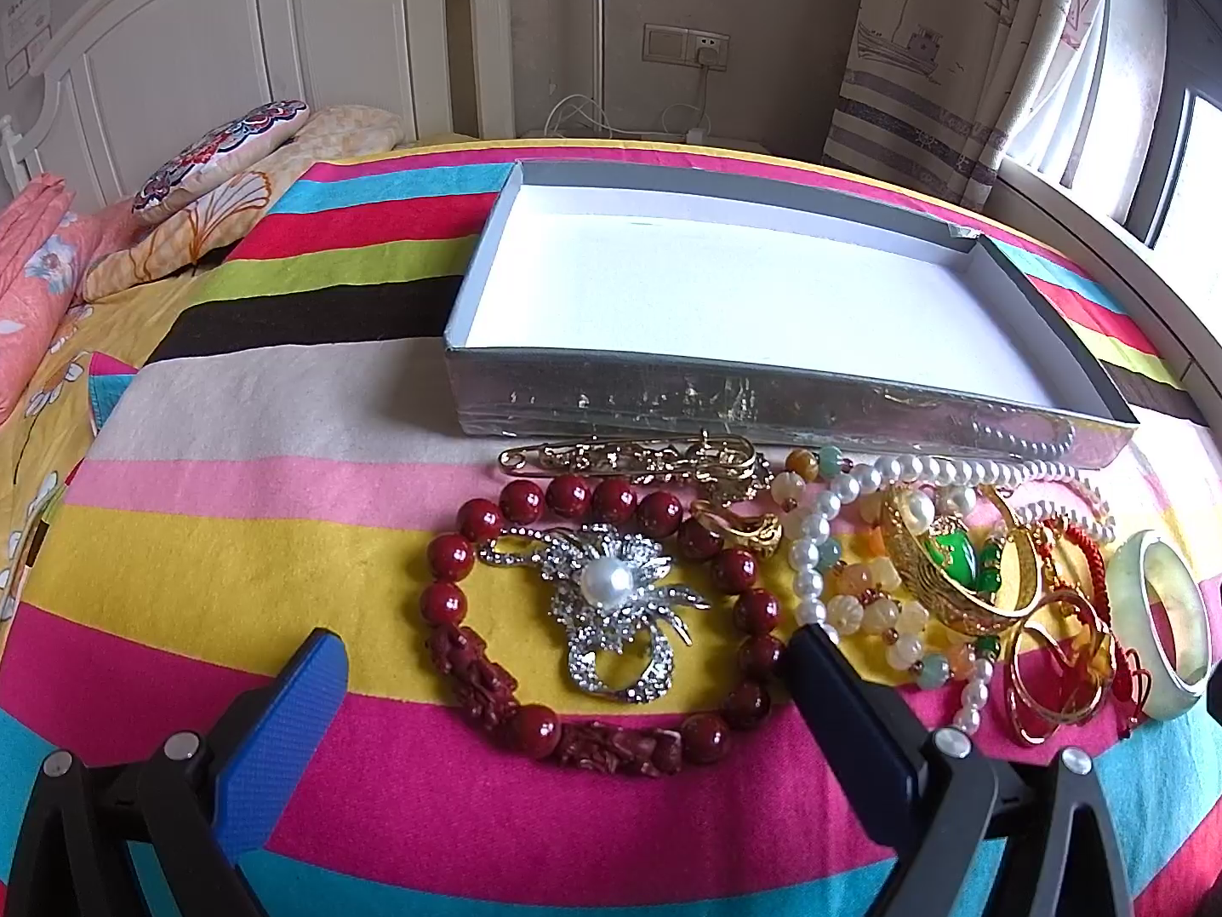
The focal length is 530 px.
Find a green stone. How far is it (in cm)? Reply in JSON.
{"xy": [955, 561], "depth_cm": 12.2}
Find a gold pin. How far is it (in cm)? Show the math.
Position in the image: (637, 459)
Opposite edges: (505, 450), (771, 473)
Span in the image = √((771 - 505)² + (473 - 450)²) = 267 px
Real span ≈ 7.5 cm
Depth = focal length × real span / span in the image = 530 × 7.5 / 267 = 14.9 cm
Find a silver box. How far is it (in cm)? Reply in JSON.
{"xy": [739, 404], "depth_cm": 13.8}
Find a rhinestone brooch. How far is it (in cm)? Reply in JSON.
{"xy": [612, 601], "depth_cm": 11.1}
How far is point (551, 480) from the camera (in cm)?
14.3
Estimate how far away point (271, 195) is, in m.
0.588
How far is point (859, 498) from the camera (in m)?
0.139
